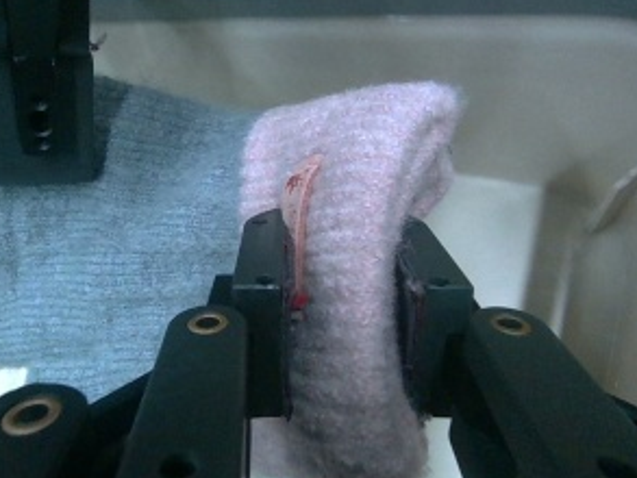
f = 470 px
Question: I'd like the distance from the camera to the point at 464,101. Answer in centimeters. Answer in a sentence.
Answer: The point at 464,101 sits 13.7 centimeters from the camera.

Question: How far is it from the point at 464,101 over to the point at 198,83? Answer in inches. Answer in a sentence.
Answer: The Euclidean distance from the point at 464,101 to the point at 198,83 measures 3.8 inches.

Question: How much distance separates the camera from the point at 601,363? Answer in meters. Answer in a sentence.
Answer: The point at 601,363 appears at a camera distance of 0.142 meters.

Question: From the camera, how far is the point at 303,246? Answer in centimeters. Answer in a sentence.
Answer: The z-distance from the camera to the point at 303,246 is 9.4 centimeters.

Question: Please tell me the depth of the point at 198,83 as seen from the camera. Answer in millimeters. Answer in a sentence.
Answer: Relative to the camera, the point at 198,83 sits at a depth of 176 millimeters.

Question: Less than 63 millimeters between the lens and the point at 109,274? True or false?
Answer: false

